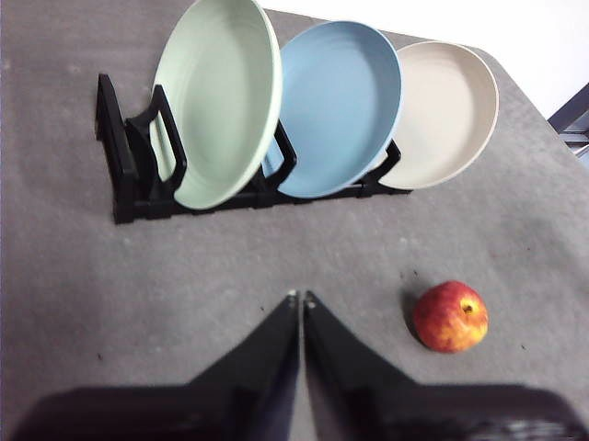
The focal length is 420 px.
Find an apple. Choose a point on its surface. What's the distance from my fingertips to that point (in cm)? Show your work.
Where the fingertips would meet: pixel (301, 305), depth ≈ 13.3 cm
Apple: pixel (450, 317), depth ≈ 43.6 cm
Forward = object depth - fingertip depth = 43.6 - 13.3 = 30.3 cm
Right of the fingertips ≈ 15.5 cm
Down from the fingertips ≈ 7.3 cm
Total distance = √(forward² + right² + down²) = √(30.3² + 15.5² + 7.3²) = 34.8 cm
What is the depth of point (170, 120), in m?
0.41
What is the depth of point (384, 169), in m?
0.54
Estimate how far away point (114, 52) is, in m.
0.54
